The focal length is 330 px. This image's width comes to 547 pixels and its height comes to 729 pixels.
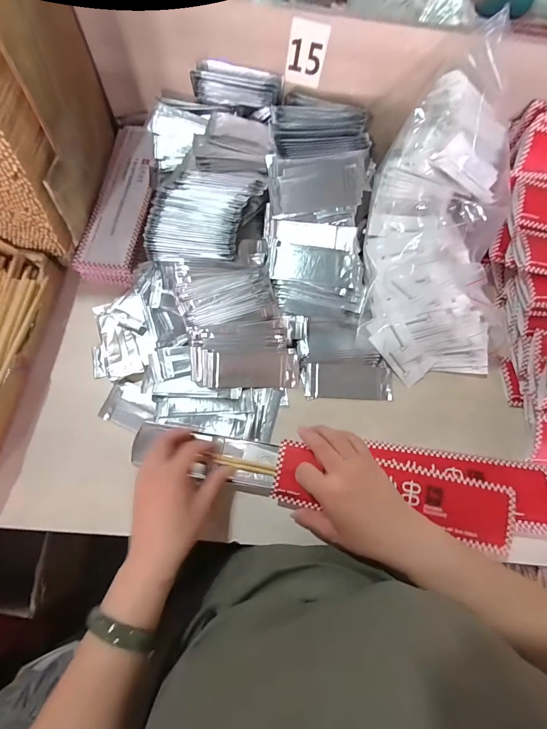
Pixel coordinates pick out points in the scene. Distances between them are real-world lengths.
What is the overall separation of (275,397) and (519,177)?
1.577ft

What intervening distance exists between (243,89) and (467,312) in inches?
17.81

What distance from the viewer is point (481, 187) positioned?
0.430 meters

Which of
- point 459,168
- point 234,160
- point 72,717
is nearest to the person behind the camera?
point 72,717

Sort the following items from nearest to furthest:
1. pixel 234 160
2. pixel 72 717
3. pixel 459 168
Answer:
pixel 72 717
pixel 459 168
pixel 234 160

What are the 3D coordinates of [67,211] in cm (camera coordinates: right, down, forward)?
(-26.9, -19.9, 43.3)

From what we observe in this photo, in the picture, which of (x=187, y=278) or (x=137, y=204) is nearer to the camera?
(x=187, y=278)

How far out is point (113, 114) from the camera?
55.2cm

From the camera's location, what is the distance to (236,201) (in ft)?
1.484

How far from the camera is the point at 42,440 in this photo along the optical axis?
1.344ft

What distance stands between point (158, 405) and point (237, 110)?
45.2cm

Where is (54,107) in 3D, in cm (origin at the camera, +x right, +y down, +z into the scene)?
(-26.1, -30.7, 39.7)

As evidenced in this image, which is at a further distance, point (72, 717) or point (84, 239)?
point (84, 239)

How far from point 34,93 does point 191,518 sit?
48.9cm

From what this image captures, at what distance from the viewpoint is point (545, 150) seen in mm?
483

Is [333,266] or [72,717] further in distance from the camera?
[333,266]

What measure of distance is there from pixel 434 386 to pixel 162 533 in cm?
39.1

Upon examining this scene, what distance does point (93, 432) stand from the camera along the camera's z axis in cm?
42.4

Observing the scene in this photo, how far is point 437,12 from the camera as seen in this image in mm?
436

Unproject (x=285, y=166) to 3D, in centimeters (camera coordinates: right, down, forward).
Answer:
(1.7, -26.9, 45.2)

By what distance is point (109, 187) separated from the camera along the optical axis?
509mm

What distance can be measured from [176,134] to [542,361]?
605mm

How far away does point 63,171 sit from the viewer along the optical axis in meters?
0.420
